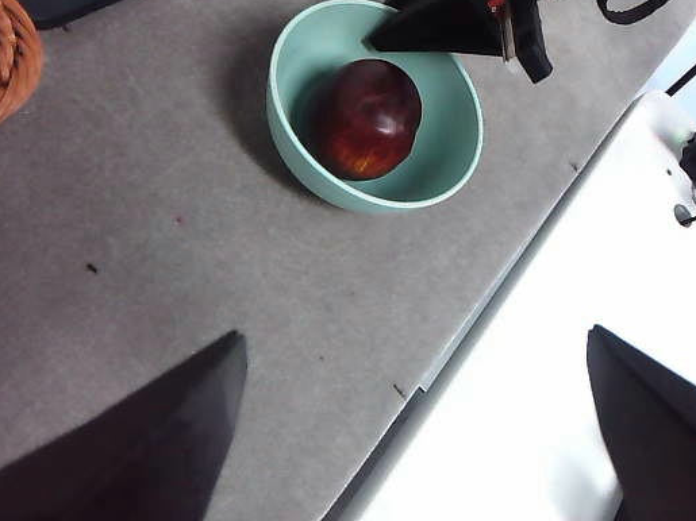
In which horizontal direction in the image should the gripper be moved to line up with the teal bowl at (325,38)? Return JSON.
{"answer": "left"}
To bring the glossy dark maroon plum to the brown wicker basket at (7,38), is the motion to the right or to the left in the image? Return JSON.
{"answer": "left"}
Is the brown wicker basket at (7,38) a place that the teal bowl at (325,38) reaches by moving closer to the camera or farther from the camera? Return JSON.
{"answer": "closer"}
